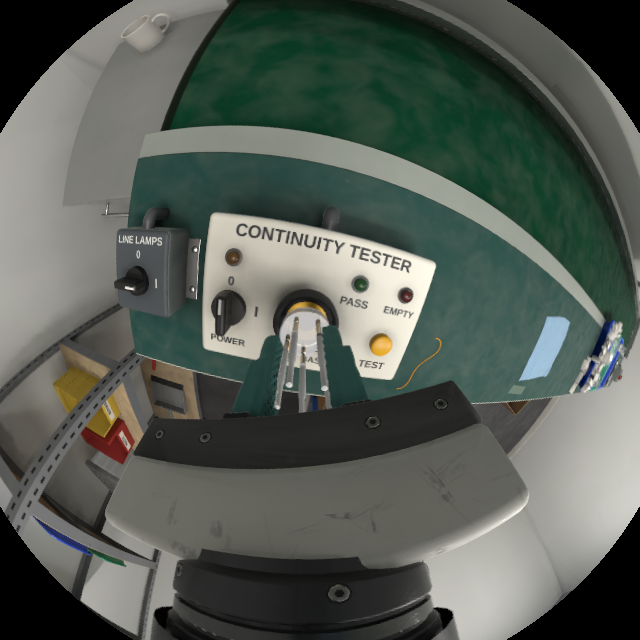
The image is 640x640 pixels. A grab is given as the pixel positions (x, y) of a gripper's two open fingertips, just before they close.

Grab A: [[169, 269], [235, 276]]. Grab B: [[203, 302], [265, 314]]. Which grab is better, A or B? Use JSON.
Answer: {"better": "B", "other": "slips"}

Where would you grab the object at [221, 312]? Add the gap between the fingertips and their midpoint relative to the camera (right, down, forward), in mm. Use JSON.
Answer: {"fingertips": [[211, 306], [256, 313]], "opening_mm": 41, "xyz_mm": [-73, -9, 177]}

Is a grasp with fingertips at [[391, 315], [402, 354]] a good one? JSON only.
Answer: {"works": false, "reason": "slips"}

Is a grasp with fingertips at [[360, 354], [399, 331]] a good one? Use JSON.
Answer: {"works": true}

